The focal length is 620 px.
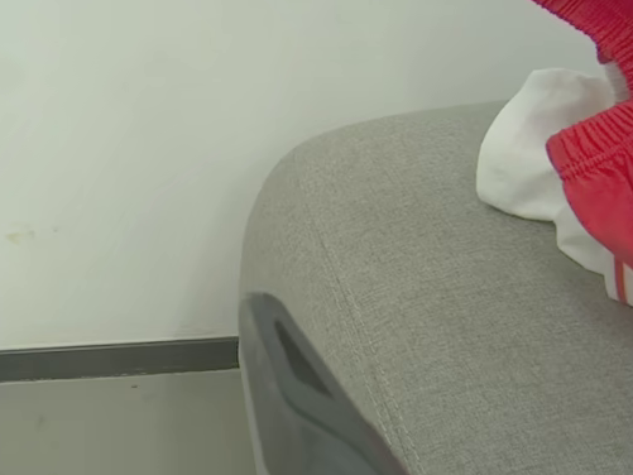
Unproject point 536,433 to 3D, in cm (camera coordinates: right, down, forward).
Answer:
(8.0, 7.4, 25.3)

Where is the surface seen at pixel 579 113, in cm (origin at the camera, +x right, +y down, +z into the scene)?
(12.2, -5.9, 34.5)

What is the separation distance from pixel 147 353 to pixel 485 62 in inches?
17.96

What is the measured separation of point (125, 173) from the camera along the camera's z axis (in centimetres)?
59.5

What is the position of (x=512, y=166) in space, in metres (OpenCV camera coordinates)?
(0.096, -0.036, 0.356)

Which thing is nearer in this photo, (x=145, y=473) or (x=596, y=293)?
(x=596, y=293)

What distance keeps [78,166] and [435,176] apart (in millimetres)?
343

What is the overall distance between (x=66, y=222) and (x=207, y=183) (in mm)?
154

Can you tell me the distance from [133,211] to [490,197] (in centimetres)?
37.0

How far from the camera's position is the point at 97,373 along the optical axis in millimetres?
719

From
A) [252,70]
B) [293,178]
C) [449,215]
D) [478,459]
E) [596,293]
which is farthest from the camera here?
[252,70]

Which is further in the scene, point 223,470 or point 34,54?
point 223,470

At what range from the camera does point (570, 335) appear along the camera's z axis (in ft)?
0.950

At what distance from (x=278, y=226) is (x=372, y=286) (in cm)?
12.9

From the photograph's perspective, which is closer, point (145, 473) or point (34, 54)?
point (34, 54)

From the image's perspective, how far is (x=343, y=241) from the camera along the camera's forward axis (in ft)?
1.266

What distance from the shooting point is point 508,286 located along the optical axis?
320 millimetres

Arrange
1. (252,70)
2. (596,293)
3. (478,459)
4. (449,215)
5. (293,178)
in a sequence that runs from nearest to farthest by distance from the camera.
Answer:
(478,459) < (596,293) < (449,215) < (293,178) < (252,70)

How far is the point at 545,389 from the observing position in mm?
268

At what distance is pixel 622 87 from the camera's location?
304 millimetres

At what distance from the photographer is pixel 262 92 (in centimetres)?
58.0

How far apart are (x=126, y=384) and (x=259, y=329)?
674 mm

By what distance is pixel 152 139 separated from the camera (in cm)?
58.3
